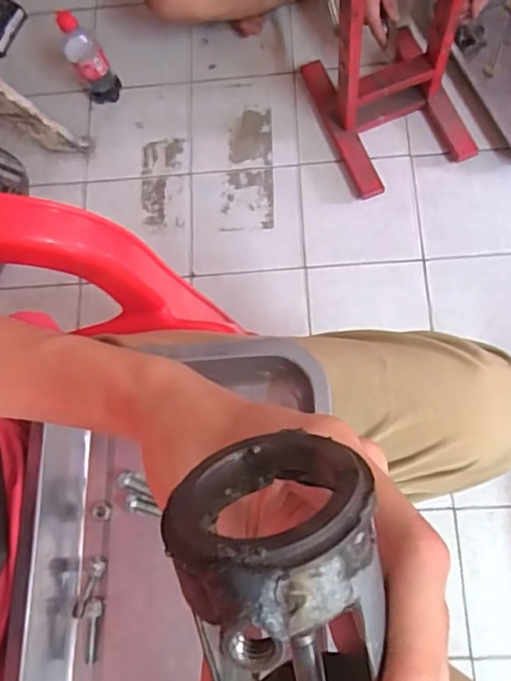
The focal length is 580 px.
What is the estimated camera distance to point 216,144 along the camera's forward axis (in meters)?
1.127

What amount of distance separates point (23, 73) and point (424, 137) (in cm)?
90.6

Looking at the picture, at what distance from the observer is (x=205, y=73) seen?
1.192 metres

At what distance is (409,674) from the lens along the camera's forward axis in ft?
0.432

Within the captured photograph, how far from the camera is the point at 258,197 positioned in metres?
1.087

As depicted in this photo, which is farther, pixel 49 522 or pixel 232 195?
pixel 232 195

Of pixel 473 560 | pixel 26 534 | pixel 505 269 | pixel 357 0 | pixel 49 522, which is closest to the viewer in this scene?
pixel 26 534

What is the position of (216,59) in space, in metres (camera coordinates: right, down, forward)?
(-0.082, -0.600, 1.203)

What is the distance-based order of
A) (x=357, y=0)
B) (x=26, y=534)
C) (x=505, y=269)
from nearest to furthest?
1. (x=26, y=534)
2. (x=357, y=0)
3. (x=505, y=269)

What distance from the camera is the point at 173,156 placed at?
1.140 m

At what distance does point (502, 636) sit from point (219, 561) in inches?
36.85

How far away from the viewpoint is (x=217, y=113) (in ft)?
3.798

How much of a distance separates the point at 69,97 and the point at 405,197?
73.2 centimetres

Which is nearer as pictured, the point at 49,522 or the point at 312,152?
the point at 49,522

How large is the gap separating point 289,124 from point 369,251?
1.040 ft

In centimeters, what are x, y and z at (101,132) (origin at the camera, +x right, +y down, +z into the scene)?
(-32.1, -43.5, 119.4)

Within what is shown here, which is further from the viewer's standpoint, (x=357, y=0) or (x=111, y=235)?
(x=357, y=0)

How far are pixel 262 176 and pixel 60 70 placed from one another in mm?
566

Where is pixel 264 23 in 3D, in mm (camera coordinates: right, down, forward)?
(19, -678, 1197)

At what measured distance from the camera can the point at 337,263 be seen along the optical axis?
1.053 metres

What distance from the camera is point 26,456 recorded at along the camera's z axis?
1.394 feet

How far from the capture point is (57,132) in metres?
1.103

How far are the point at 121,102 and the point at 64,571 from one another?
3.323 ft
